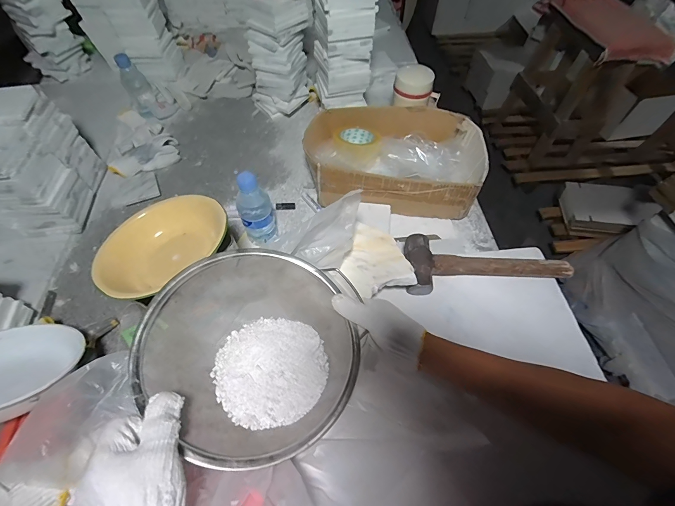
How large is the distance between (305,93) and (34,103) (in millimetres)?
572

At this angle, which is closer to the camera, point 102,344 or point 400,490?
point 400,490

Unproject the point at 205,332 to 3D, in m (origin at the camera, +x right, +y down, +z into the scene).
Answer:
(-0.168, 0.101, 0.413)

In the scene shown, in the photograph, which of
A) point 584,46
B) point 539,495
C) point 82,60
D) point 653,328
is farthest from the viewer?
point 584,46

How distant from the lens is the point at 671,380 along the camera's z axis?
104.8cm

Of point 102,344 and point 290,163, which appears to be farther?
point 290,163

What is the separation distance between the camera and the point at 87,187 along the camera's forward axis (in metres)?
0.699

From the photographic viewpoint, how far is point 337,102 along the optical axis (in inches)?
30.15

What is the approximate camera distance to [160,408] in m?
0.302

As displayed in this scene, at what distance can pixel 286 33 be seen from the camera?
739 millimetres

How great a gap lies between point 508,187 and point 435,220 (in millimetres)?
1342

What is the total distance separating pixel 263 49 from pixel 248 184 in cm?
41.2

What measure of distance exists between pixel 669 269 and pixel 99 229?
162.1cm

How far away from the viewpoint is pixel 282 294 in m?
0.453

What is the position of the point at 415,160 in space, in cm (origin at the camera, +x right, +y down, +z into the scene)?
(17.8, -21.0, 73.6)

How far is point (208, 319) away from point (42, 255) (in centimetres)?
46.8

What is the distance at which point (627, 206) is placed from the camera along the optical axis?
1459mm

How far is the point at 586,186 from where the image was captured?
1.511 m

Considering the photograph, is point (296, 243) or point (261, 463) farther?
point (296, 243)

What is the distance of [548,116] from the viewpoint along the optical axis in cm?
155.9

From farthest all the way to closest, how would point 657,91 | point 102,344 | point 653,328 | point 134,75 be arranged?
point 657,91 → point 653,328 → point 134,75 → point 102,344

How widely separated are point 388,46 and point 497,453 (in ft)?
4.039

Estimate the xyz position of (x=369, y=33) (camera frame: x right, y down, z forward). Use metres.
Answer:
(0.065, -0.448, 0.663)
